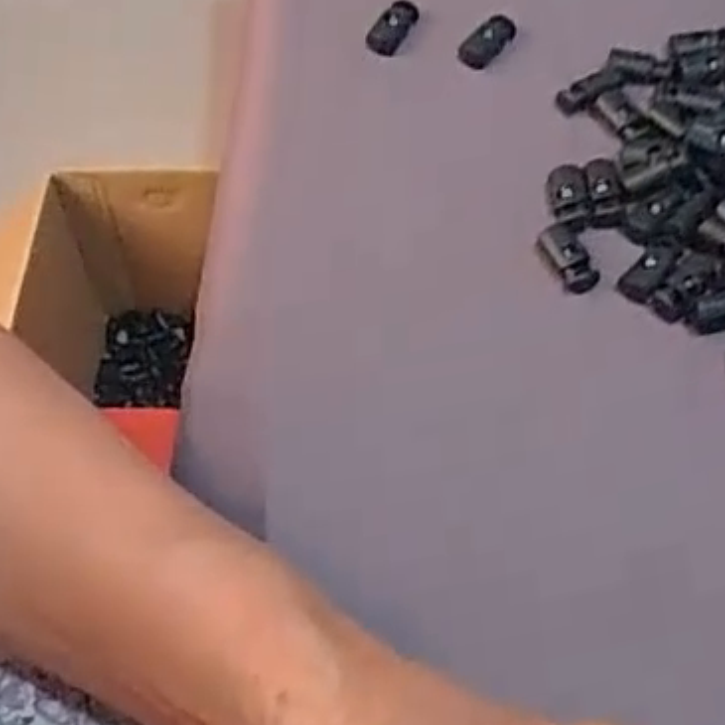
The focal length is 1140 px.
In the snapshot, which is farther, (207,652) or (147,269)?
(147,269)

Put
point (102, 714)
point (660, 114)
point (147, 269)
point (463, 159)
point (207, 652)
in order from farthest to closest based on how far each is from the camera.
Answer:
1. point (147, 269)
2. point (463, 159)
3. point (660, 114)
4. point (102, 714)
5. point (207, 652)

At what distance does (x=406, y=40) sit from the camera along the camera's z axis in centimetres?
38.7

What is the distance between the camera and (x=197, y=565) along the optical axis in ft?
0.757

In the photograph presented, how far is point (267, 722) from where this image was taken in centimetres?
21.8

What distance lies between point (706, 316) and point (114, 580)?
0.586ft

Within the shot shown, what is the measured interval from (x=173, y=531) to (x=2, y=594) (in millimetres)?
50

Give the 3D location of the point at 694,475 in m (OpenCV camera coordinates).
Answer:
(0.128, 0.044, 0.441)

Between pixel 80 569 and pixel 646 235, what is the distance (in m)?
0.192

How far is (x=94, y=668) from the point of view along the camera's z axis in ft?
0.824

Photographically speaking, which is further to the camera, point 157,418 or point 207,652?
point 157,418

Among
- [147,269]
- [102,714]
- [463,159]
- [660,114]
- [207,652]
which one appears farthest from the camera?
[147,269]

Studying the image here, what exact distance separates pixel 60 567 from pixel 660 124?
0.226 meters

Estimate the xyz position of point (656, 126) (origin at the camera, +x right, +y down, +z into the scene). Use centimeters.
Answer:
(9.1, -7.3, 35.3)

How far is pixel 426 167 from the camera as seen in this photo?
0.397 m

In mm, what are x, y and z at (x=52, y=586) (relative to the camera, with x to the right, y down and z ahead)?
(-68, 49, 247)

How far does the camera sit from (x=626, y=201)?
1.115 ft

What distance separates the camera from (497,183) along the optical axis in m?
0.403

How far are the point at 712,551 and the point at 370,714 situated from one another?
0.955ft

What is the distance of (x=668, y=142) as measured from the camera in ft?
1.133

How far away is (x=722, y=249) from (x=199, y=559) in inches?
7.19

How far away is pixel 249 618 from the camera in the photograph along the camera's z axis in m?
0.222
